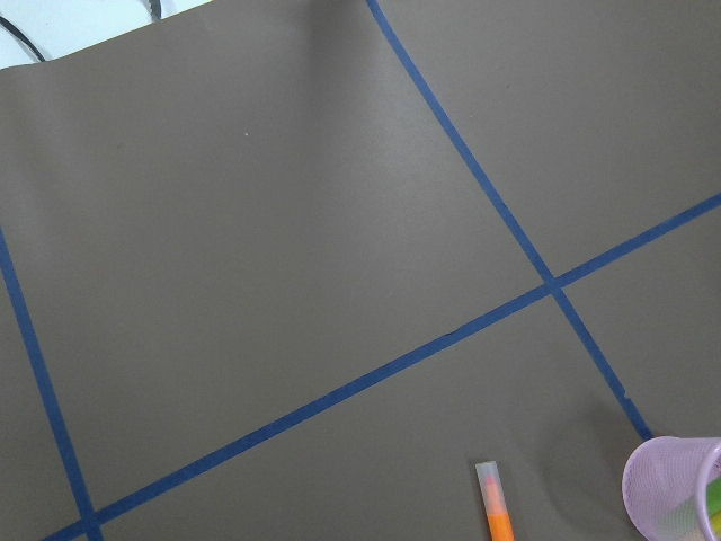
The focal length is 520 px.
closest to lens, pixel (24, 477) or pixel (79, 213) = pixel (24, 477)
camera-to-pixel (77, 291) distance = 0.429 m
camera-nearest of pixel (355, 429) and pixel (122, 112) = pixel (355, 429)
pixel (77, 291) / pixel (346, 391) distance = 0.236 m
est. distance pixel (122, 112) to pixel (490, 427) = 0.423 m
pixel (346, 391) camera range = 0.412 m
